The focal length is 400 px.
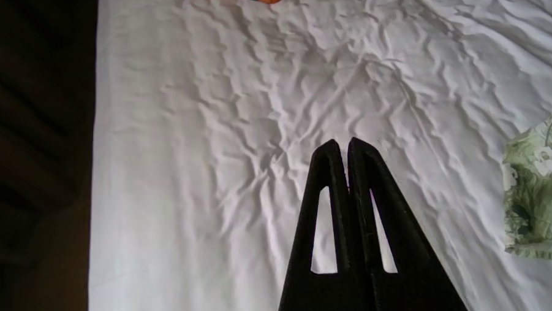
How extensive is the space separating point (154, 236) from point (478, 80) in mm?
612

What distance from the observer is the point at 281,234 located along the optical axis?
608 millimetres

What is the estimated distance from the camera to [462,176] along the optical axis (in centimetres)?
59.5

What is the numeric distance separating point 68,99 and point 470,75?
143.6 cm

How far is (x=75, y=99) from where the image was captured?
1.64 m

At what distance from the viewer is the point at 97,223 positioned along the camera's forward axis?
2.258 feet

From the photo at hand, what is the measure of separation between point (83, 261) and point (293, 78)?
1015 millimetres

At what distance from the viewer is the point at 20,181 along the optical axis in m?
1.32

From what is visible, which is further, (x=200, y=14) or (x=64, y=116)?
(x=64, y=116)

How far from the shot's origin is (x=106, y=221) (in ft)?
2.23

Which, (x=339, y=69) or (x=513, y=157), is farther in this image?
(x=339, y=69)

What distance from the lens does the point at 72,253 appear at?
1366 millimetres

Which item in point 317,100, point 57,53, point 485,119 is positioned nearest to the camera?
point 485,119

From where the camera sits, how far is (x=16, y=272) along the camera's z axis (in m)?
1.37

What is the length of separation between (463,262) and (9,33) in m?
1.68

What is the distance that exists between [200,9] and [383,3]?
0.40 meters

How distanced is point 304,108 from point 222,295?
0.35 m

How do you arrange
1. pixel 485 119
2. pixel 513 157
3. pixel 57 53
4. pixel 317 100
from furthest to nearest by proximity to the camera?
1. pixel 57 53
2. pixel 317 100
3. pixel 485 119
4. pixel 513 157

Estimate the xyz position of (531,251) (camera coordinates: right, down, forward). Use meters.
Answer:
(0.354, 0.133, 0.515)

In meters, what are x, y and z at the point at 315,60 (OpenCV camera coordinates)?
(0.077, -0.184, 0.777)

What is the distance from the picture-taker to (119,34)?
91.7 centimetres

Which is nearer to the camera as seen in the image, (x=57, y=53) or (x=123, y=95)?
(x=123, y=95)

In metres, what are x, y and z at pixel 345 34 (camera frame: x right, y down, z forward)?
(0.138, -0.243, 0.797)
